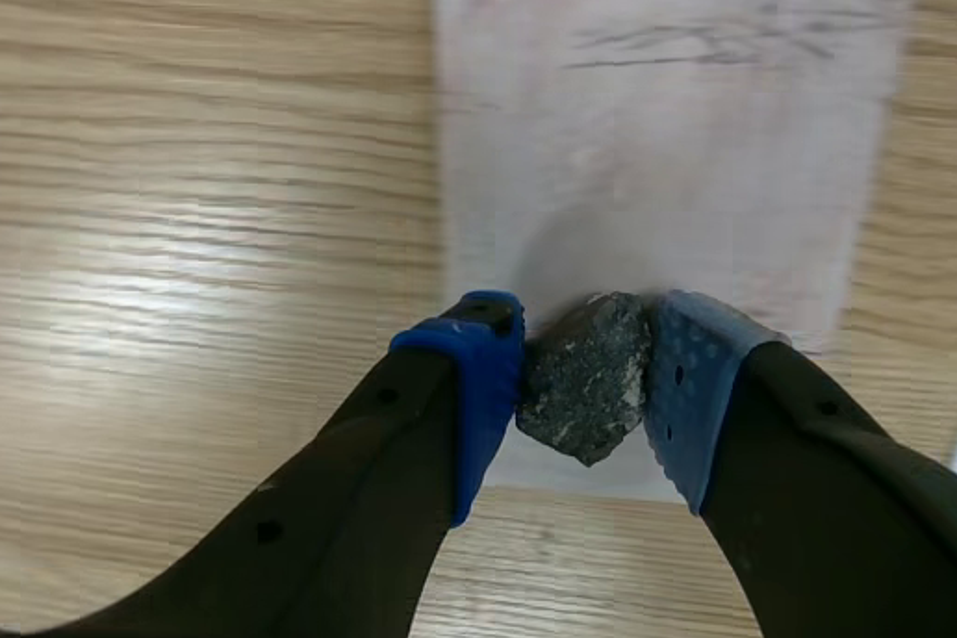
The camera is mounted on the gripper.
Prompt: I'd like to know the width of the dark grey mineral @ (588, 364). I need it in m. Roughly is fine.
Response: around 0.02 metres

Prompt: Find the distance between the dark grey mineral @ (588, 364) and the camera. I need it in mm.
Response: around 126 millimetres

